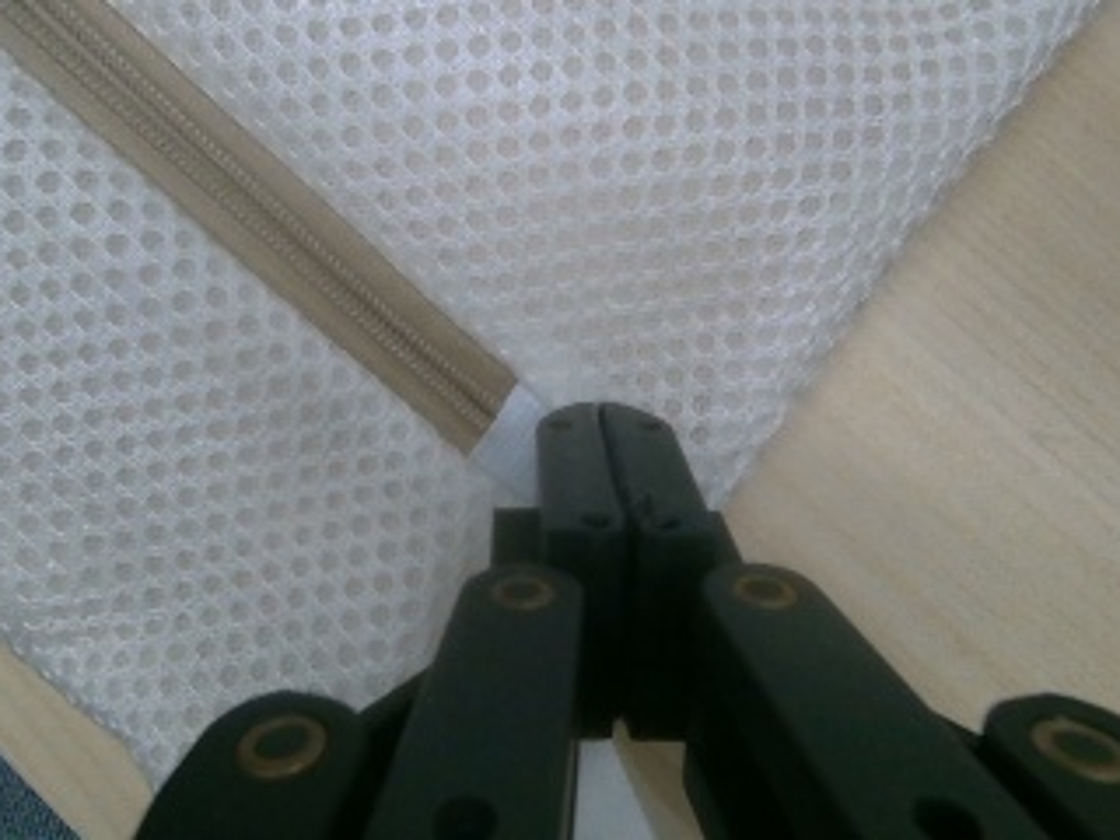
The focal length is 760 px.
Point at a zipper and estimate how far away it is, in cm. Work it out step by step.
Location: (260, 218)
Opposite edges: (235, 254), (303, 179)
Size in pixels = sqrt((303 - 235)^2 + (254 - 179)^2) = 101 px
True size ≈ 1.5 cm
Distance from the camera = focal length * true size / size in pixels = 760 * 1.5 / 101 = 11.3 cm
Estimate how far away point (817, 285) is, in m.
0.107
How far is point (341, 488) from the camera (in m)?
0.106
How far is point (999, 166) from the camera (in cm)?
10.9
